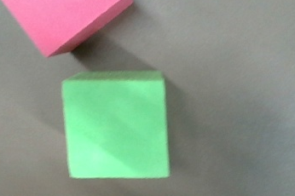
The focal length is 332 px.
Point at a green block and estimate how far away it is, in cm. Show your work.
Pixel: (116, 126)
Endpoints: (64, 128), (166, 122)
Size in the image = √((166 − 64)² + (128 − 122)²) = 102 px
True size ≈ 6.0 cm
Distance = focal length × true size / size in the image = 332 × 6.0 / 102 = 19.5 cm
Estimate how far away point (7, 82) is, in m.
0.252
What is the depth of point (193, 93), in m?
0.248
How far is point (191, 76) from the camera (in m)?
0.245
